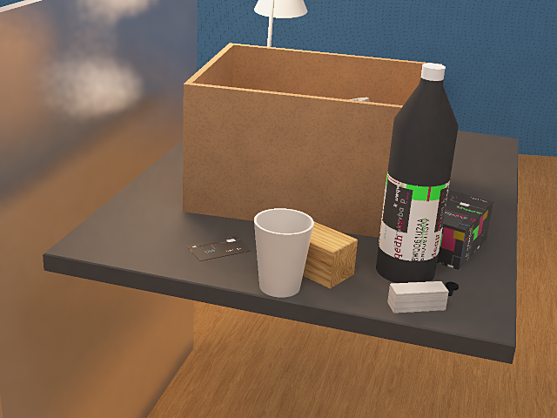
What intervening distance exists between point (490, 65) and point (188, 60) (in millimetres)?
2264

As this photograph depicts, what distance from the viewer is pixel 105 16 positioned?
143.5 centimetres

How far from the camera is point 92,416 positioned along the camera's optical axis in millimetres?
1668

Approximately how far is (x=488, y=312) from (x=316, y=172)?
0.346 m

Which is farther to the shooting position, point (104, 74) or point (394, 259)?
point (104, 74)

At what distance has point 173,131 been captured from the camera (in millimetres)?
1849

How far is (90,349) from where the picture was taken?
1.605m

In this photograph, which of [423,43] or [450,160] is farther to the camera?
[423,43]

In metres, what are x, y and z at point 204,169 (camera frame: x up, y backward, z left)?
(0.064, -1.289, 0.121)

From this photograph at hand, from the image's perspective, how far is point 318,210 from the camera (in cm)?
128.1

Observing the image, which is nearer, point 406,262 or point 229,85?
point 406,262

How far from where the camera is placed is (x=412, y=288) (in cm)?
107.6

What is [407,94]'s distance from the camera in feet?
4.828

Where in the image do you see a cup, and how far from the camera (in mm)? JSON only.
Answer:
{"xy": [282, 250], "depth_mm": 1053}

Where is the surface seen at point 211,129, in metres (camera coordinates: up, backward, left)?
(0.127, -1.259, 0.107)

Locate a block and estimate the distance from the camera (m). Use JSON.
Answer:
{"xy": [418, 297], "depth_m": 1.070}

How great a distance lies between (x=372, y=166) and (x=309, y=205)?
0.407ft

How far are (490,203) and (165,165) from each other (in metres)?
0.610

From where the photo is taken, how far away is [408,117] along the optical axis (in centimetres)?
106.1
